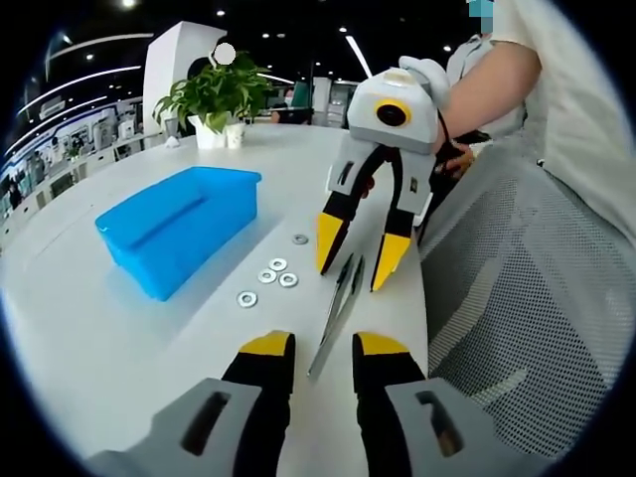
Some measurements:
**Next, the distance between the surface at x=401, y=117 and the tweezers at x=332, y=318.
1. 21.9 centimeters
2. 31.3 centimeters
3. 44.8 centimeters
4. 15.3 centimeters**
4

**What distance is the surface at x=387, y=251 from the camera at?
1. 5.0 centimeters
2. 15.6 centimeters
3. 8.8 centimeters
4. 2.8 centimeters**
2

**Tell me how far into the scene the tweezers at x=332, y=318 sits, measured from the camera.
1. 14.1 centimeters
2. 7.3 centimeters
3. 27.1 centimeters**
1

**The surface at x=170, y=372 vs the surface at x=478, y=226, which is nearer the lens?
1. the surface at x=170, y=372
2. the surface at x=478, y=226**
1

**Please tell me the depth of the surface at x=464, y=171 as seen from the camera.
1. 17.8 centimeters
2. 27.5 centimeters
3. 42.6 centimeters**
2

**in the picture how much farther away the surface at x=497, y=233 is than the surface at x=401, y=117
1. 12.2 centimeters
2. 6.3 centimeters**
2

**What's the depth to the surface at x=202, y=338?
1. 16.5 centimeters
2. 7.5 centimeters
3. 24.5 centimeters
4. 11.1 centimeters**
4

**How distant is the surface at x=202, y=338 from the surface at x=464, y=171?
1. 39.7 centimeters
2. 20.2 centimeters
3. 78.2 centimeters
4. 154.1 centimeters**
1

